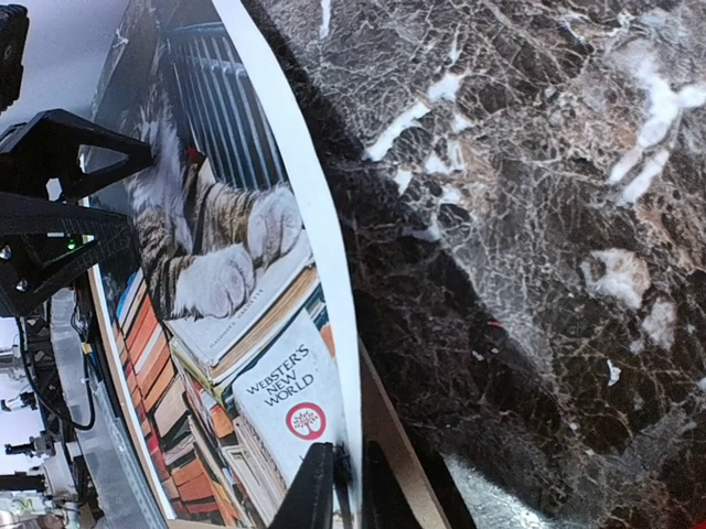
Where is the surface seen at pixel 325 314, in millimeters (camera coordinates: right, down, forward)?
(-5, 15, 117)

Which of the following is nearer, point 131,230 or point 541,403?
point 541,403

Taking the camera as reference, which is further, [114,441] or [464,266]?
[114,441]

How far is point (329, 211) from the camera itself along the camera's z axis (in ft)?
0.372

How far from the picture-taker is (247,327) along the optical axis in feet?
0.484

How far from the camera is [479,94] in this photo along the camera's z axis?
0.088 meters

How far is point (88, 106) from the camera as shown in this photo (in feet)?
1.403

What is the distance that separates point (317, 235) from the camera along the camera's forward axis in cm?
11.7

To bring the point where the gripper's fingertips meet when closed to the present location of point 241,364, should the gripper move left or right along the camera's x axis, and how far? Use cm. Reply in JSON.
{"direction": "left", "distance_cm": 4.3}

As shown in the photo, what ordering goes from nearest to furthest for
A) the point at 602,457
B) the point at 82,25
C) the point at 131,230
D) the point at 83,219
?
the point at 602,457, the point at 83,219, the point at 131,230, the point at 82,25

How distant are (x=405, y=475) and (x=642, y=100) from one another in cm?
11.8

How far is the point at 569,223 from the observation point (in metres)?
0.076

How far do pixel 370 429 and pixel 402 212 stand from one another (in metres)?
0.066

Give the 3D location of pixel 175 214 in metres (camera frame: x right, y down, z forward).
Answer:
(-0.091, -0.028, 0.190)

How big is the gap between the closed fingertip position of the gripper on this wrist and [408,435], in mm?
24

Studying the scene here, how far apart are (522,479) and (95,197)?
399 millimetres

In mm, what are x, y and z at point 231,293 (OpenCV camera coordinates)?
(-47, 12, 154)

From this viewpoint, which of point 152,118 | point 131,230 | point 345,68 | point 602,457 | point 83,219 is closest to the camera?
point 602,457

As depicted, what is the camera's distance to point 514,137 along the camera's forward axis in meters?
0.084

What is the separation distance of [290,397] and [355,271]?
53 millimetres

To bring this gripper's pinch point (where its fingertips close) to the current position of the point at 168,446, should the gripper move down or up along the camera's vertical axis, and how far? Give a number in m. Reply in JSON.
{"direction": "down", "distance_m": 0.075}

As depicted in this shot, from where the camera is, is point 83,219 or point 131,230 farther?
point 131,230

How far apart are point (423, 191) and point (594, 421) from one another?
7.6cm

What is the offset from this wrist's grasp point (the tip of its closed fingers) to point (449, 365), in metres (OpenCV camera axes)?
(0.029, -0.025, 0.004)

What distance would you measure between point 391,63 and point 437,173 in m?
0.040

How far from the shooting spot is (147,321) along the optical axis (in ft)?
0.745

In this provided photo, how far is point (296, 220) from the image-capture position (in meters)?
0.125
